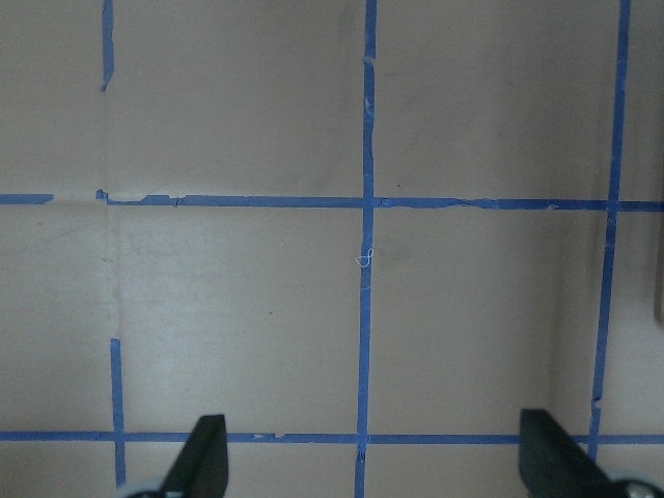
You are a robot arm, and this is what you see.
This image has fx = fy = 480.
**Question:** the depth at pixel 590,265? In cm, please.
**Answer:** 47.1

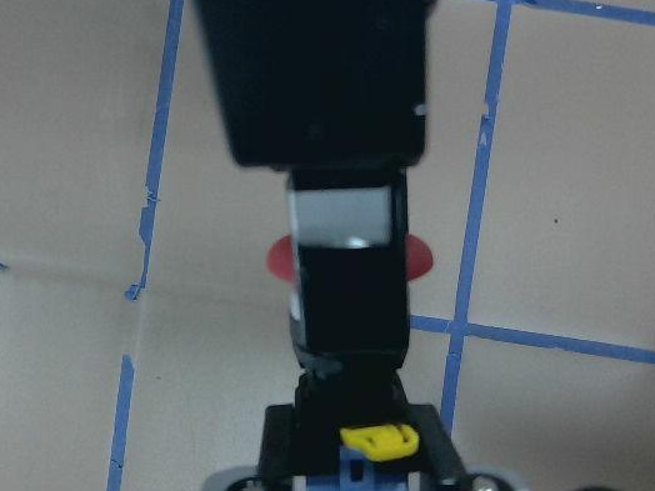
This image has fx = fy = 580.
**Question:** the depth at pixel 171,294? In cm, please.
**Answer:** 42.5

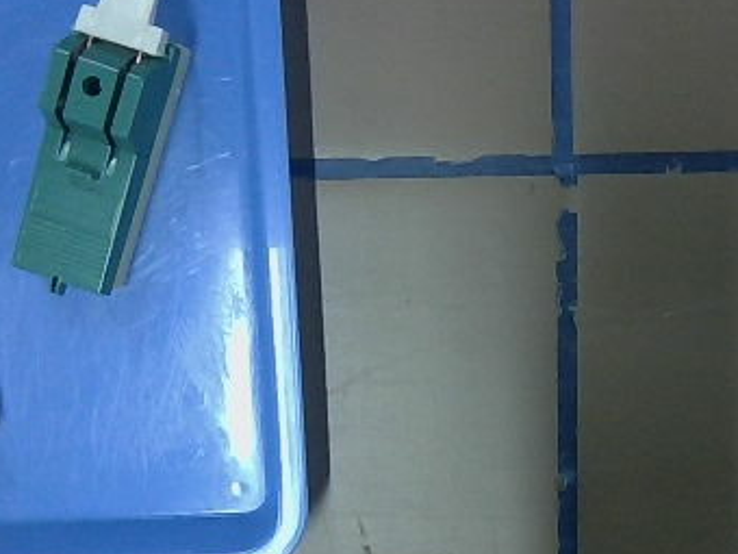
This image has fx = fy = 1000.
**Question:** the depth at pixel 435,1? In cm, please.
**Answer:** 48.3

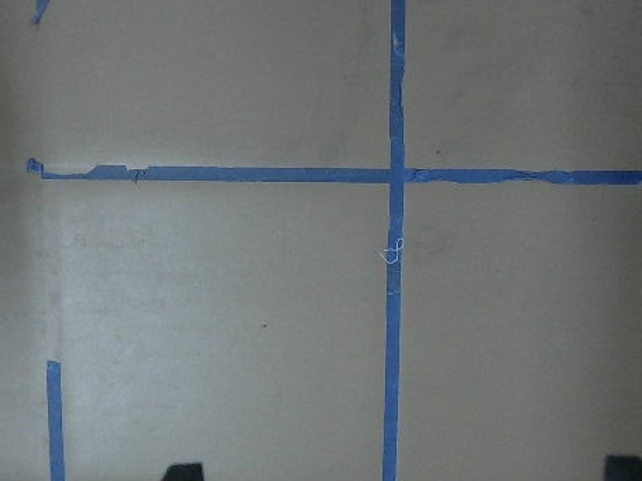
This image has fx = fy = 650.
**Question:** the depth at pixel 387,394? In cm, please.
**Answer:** 47.7

